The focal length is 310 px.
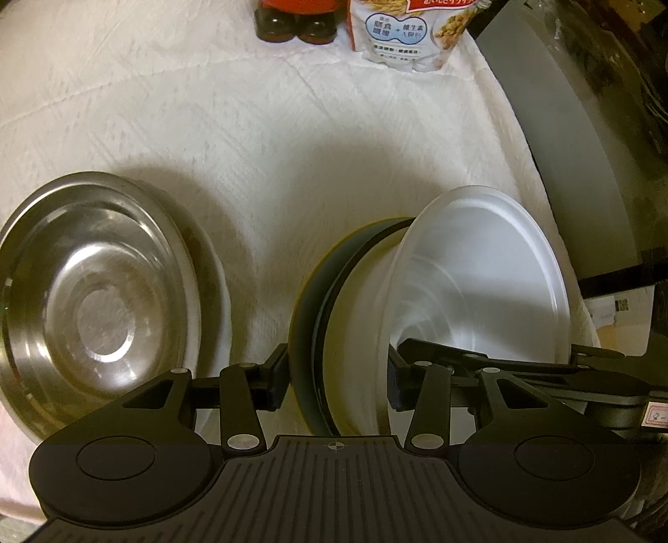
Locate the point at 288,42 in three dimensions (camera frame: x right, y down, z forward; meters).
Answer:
(-0.048, -0.241, 0.261)

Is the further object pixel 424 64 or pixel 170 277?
pixel 424 64

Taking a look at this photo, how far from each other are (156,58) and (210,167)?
0.15 metres

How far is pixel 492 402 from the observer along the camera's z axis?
7.1 cm

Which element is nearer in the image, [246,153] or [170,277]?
[170,277]

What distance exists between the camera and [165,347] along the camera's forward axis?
18.2 cm

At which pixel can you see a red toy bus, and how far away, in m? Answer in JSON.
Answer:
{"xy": [293, 21], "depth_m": 0.245}

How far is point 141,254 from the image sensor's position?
18.2 centimetres

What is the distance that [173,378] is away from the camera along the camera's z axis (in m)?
0.08

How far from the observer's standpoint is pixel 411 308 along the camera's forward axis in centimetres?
18.4

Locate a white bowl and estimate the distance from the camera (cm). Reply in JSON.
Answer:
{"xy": [480, 267], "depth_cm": 17.9}

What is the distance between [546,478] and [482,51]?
1.414ft

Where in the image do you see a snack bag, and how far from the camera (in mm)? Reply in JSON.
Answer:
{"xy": [397, 34], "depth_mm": 229}

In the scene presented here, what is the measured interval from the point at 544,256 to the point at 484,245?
0.122 feet

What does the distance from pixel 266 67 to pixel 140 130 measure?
129 millimetres

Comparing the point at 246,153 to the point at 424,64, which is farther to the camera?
the point at 424,64

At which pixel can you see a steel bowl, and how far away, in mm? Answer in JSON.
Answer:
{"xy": [99, 288], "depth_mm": 176}

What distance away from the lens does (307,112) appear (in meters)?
0.25

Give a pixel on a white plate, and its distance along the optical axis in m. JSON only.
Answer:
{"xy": [216, 293], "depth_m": 0.166}

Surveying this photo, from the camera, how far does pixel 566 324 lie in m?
0.14

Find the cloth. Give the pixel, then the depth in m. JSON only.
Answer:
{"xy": [250, 145], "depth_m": 0.230}

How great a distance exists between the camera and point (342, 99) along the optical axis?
26.0cm

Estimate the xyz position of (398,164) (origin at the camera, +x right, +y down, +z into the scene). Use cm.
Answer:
(5.6, -9.6, 26.1)
